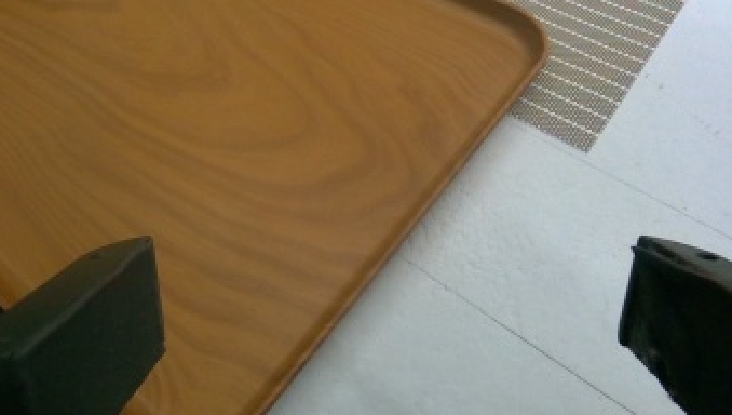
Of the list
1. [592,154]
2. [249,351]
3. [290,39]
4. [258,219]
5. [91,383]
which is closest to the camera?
[91,383]

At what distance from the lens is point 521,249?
0.646ft

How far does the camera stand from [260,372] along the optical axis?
16.4 cm

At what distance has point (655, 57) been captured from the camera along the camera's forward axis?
0.856 ft

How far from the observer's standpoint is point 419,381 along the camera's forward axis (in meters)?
0.168

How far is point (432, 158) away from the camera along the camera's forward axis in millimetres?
215

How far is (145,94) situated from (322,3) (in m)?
0.111

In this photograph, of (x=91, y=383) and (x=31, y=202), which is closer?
(x=91, y=383)

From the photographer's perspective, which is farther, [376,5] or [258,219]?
[376,5]

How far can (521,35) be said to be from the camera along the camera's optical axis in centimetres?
25.5

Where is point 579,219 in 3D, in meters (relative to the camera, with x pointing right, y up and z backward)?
(0.092, -0.005, -0.205)

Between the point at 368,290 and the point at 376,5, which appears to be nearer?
the point at 368,290

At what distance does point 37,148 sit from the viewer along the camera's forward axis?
216 mm

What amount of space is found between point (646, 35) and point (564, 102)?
0.077 metres

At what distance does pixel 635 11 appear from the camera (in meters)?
0.281

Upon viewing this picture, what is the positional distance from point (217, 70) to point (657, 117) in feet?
0.731

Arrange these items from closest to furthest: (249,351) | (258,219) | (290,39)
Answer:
(249,351) → (258,219) → (290,39)

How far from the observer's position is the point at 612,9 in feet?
0.923

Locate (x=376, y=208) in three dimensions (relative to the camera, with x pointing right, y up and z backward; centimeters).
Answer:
(0.4, -0.1, -20.1)

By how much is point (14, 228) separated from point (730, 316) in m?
0.238

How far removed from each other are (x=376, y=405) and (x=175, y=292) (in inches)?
3.45

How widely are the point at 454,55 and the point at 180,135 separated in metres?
0.145

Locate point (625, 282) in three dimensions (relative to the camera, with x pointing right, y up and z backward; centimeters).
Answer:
(10.4, -3.0, -19.1)
